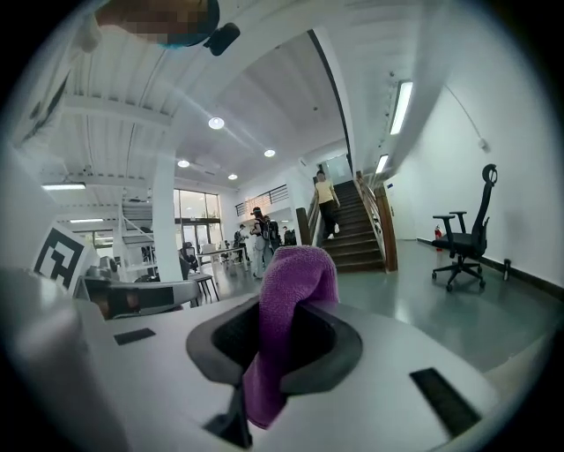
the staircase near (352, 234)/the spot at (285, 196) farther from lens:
spot at (285, 196)
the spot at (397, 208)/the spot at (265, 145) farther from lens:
spot at (265, 145)
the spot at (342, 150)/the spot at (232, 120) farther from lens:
spot at (342, 150)
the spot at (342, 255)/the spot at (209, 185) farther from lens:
spot at (209, 185)
